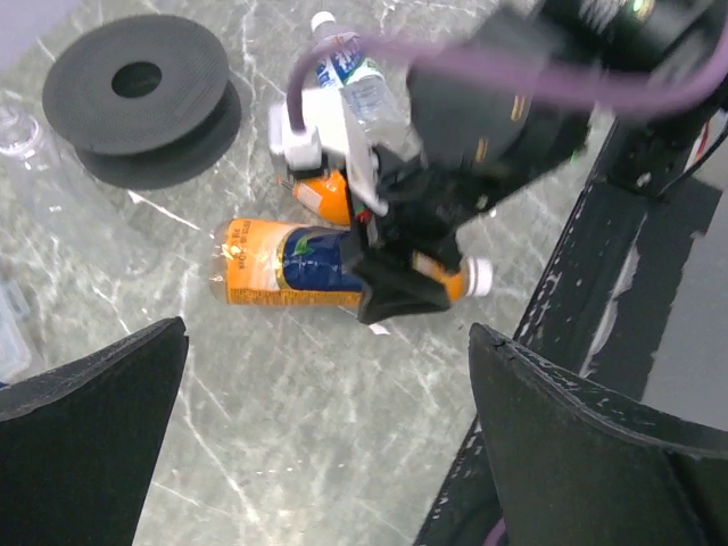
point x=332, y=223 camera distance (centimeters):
50
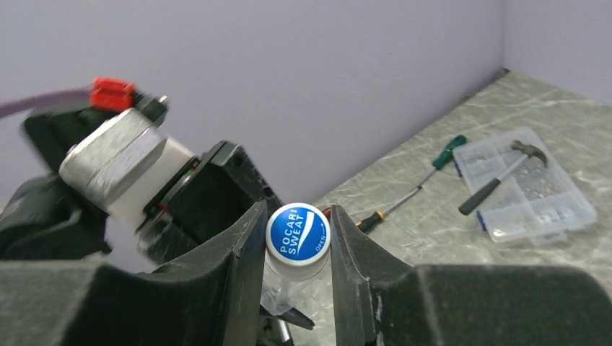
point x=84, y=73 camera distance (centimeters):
46
